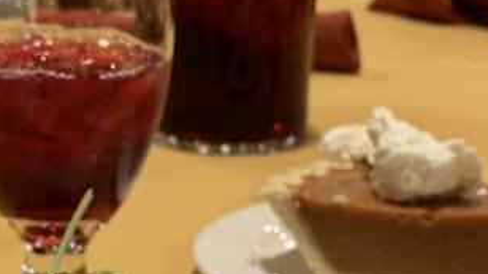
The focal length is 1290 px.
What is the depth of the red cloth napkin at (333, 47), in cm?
81.8
